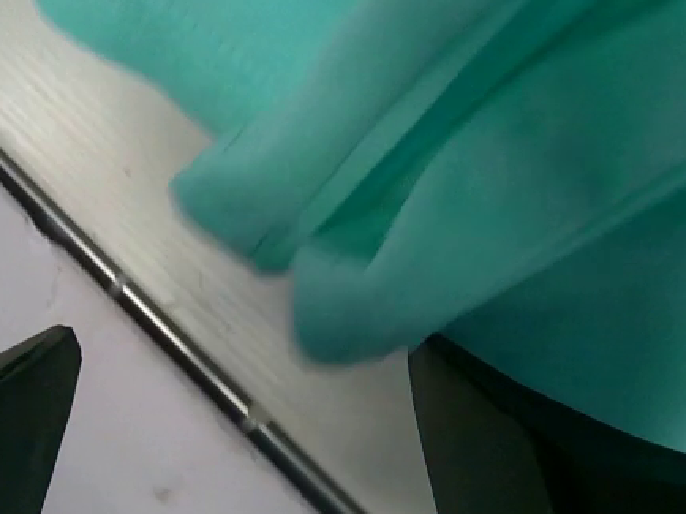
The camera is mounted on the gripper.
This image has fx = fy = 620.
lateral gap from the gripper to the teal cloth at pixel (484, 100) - 4.6cm right
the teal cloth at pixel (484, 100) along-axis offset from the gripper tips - 1.4cm
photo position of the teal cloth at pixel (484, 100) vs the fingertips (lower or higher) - higher
